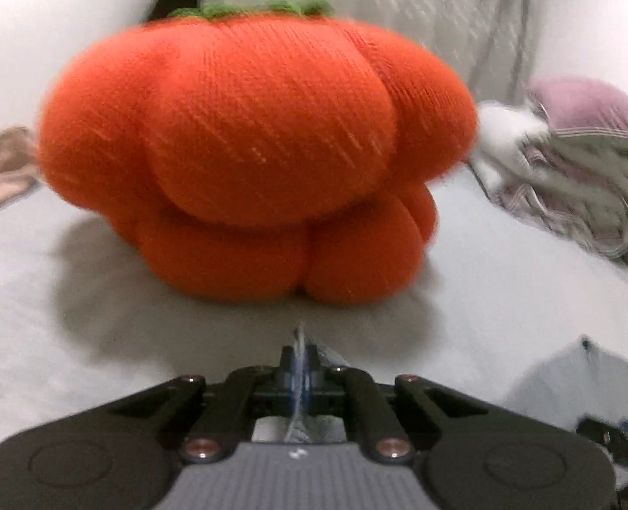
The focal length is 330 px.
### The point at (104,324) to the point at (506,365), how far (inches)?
12.0

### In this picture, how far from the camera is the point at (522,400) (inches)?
7.6

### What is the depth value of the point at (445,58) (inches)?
64.7

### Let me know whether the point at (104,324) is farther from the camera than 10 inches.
Nope.

